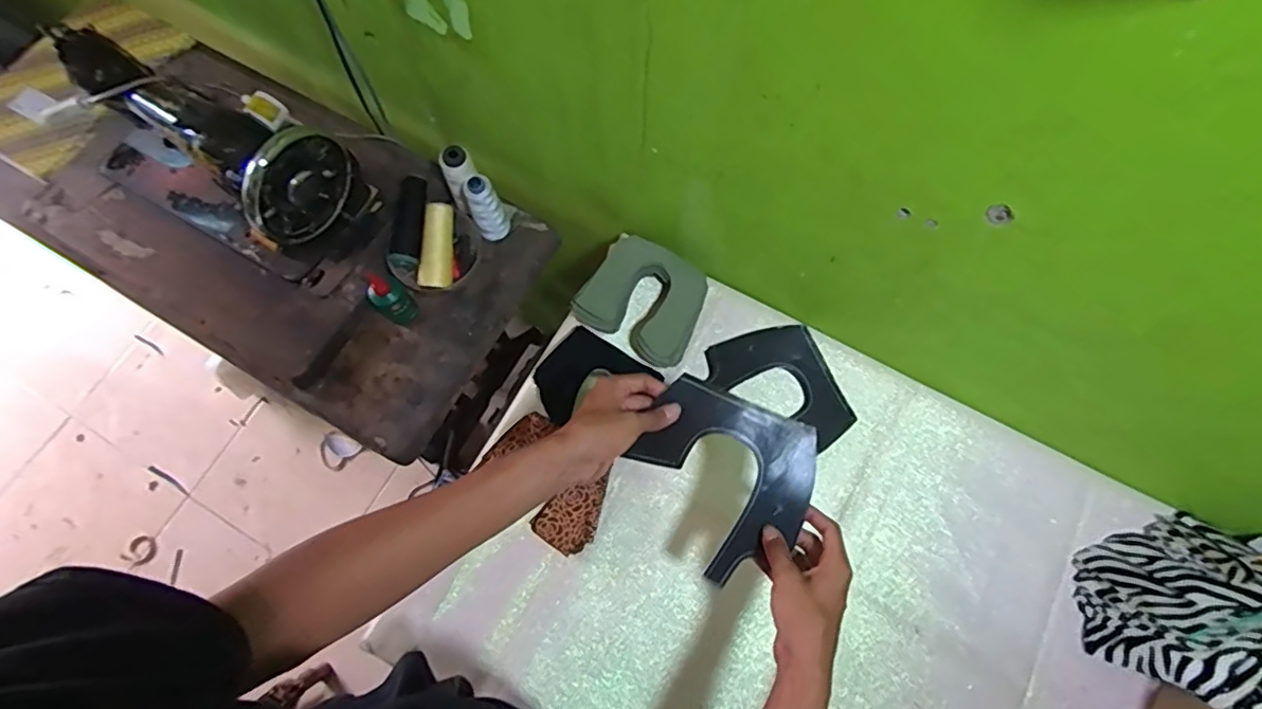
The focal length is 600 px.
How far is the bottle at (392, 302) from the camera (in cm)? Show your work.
Endpoints: (366, 276), (418, 315)
Actual size ≈ 8.6 cm
Size in pixels = sqrt((418 - 366)^2 + (315 - 276)^2) = 65 px
Depth = focal length * actual size / size in pixels = 600 * 8.6 / 65 = 79.4 cm
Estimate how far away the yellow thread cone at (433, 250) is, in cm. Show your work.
Endpoints: (438, 202), (434, 288)
Actual size ≈ 11.5 cm
Size in pixels = sqrt((438 - 434)^2 + (288 - 202)^2) = 86 px
Depth = focal length * actual size / size in pixels = 600 * 11.5 / 86 = 80.2 cm
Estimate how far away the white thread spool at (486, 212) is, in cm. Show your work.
Endpoints: (469, 177), (503, 239)
Actual size ≈ 9.6 cm
Size in pixels = sqrt((503 - 469)^2 + (239 - 177)^2) = 71 px
Depth = focal length * actual size / size in pixels = 600 * 9.6 / 71 = 81.1 cm
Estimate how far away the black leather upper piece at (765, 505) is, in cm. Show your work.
Endpoints: (624, 454), (801, 528)
Actual size ≈ 18.7 cm
Size in pixels = sqrt((801 - 624)^2 + (528 - 454)^2) = 192 px
Depth = focal length * actual size / size in pixels = 600 * 18.7 / 192 = 58.4 cm
